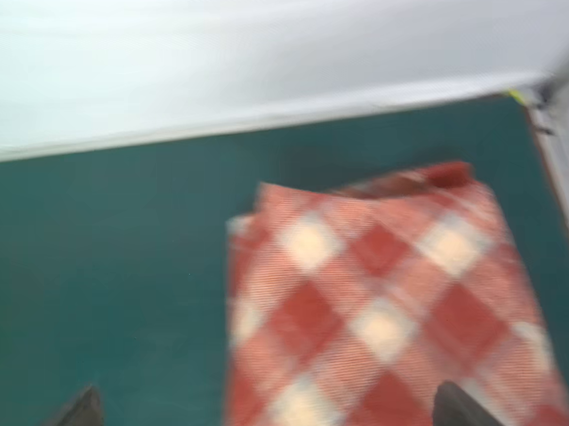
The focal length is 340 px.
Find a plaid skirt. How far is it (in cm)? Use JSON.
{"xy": [386, 327], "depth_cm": 28.5}
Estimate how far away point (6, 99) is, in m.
0.343
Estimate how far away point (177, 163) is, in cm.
39.8
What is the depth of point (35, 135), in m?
0.403
